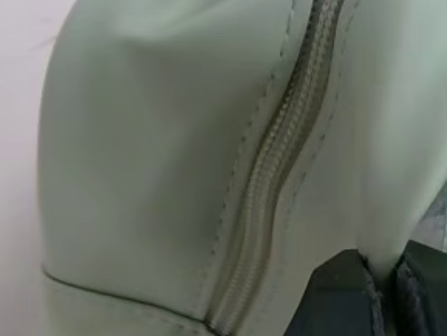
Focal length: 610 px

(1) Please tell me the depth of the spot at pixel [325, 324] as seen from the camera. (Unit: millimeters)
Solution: 69 millimeters
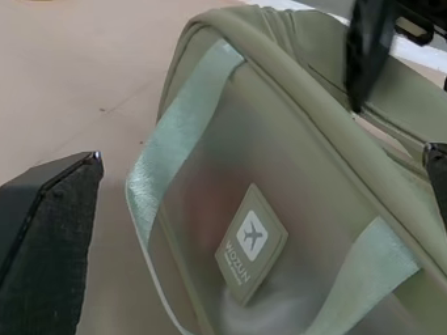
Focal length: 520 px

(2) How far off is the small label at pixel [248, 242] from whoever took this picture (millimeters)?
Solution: 238 millimeters
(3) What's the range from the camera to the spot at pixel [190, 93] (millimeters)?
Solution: 255 millimeters
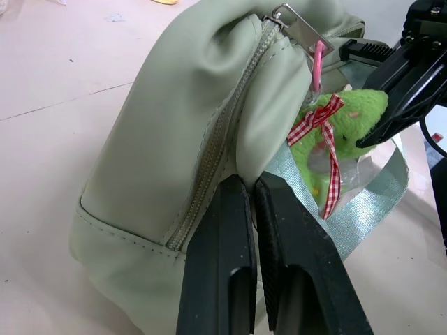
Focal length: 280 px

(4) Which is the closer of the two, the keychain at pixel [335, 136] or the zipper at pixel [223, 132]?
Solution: the zipper
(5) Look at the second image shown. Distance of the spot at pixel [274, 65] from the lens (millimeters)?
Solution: 222 millimeters
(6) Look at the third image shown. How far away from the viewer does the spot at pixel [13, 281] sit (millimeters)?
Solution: 136 millimeters
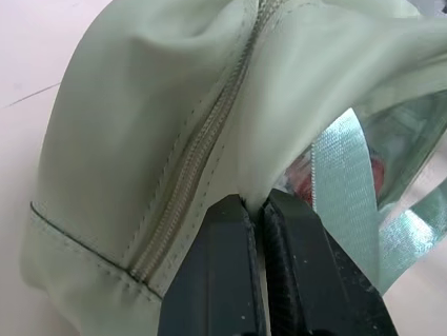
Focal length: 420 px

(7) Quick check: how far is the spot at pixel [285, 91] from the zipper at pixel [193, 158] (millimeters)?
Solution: 31 millimeters
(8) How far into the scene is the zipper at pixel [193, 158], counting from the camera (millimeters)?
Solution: 113 millimeters
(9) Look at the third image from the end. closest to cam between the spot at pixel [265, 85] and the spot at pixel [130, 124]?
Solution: the spot at pixel [265, 85]
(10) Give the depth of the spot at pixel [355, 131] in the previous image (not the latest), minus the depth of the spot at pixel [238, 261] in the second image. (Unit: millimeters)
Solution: -114 millimeters
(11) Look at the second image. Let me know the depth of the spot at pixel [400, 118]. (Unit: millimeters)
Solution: 250 millimeters
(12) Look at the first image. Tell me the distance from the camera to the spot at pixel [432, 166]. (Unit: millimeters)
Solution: 89 millimeters
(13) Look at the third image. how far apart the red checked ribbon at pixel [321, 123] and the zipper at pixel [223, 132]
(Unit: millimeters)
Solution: 62 millimeters
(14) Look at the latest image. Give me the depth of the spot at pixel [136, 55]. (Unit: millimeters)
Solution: 108 millimeters
